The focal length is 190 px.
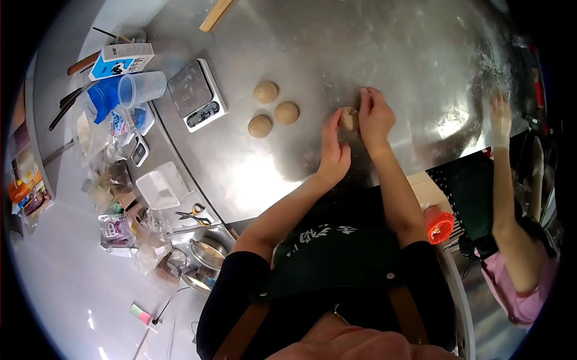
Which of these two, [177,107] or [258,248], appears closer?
[258,248]

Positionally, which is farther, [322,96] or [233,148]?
[233,148]

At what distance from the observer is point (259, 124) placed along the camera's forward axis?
1.309ft

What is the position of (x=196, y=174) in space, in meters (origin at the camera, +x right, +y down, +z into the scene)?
(-0.294, -0.025, 0.554)

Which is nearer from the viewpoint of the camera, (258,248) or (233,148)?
(258,248)

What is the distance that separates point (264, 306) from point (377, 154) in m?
0.329

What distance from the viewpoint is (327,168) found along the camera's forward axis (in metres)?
0.350

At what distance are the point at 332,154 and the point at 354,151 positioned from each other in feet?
0.408

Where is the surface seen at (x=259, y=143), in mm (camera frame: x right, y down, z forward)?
(-69, -98, 467)

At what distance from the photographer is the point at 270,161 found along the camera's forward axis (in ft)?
1.607

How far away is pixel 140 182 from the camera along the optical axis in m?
0.548

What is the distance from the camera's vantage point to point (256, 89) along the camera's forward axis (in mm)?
358

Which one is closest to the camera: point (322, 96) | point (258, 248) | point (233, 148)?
point (258, 248)

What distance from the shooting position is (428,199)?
1.193 m

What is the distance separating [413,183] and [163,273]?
184.7 cm

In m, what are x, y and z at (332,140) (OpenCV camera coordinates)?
(0.085, -0.079, 0.334)

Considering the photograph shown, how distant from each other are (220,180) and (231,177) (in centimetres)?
4.1

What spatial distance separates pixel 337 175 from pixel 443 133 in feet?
1.080

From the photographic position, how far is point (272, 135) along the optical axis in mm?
447

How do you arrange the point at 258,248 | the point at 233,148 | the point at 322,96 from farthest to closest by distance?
the point at 233,148 → the point at 322,96 → the point at 258,248

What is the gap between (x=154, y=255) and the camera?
738 mm

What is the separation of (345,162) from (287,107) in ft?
0.544

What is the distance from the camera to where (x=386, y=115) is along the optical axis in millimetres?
301
